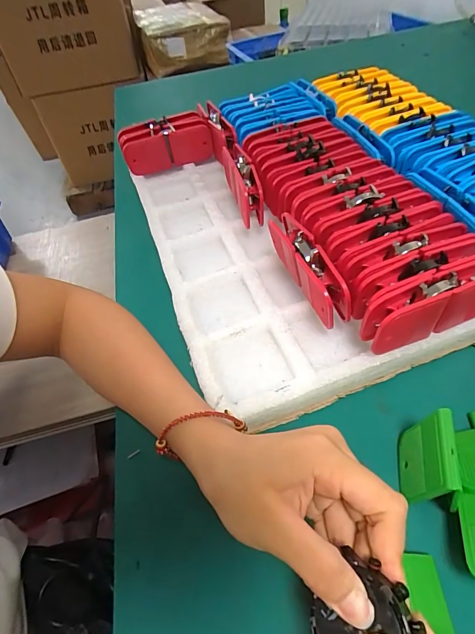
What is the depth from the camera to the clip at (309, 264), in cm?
30.9
